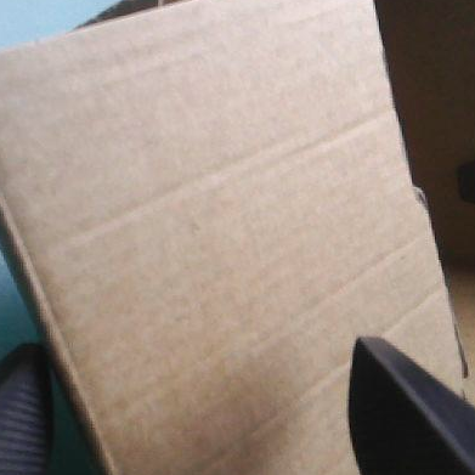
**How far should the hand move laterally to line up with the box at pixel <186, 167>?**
left by 0.003 m

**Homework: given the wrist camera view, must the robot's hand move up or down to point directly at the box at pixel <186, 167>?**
up

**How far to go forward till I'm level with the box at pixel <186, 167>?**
0.016 m

